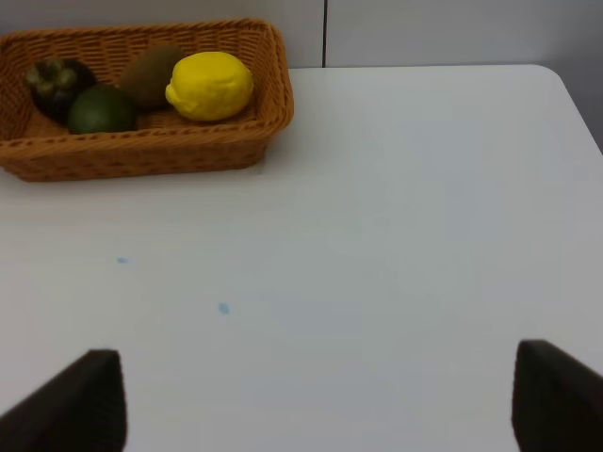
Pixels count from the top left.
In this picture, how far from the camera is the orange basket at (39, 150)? The camera is separated from the orange basket at (39, 150) by 46.7 centimetres.
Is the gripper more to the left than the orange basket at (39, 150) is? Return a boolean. False
